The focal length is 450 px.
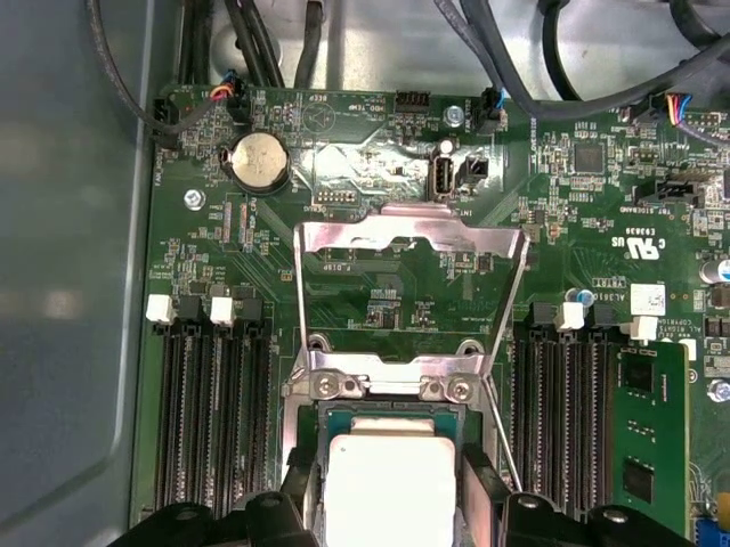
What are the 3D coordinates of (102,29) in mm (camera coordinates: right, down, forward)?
(-74, -71, 128)

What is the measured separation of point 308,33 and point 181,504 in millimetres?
176

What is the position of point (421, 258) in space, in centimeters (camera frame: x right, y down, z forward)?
(2.1, -0.7, 16.6)

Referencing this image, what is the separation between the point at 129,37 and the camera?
150 mm

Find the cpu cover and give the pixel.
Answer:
(411, 234)

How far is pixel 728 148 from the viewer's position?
0.17m

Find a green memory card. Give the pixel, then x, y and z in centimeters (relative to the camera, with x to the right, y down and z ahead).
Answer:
(650, 433), at (9.1, 4.9, 14.1)

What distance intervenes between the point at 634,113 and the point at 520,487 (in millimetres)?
144

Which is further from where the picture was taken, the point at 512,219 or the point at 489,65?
the point at 512,219

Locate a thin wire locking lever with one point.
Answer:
(502, 439)

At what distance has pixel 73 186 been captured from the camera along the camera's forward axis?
12.4 cm

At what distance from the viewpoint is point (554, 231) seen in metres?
0.17

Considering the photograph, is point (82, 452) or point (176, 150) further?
point (176, 150)

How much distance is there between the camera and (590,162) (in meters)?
0.17

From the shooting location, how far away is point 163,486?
0.15 metres

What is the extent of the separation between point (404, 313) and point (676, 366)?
0.09 metres

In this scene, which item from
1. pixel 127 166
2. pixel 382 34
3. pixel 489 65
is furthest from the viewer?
pixel 382 34

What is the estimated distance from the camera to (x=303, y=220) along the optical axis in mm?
165

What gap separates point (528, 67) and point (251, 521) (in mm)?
190

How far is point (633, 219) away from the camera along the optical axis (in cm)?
16.9
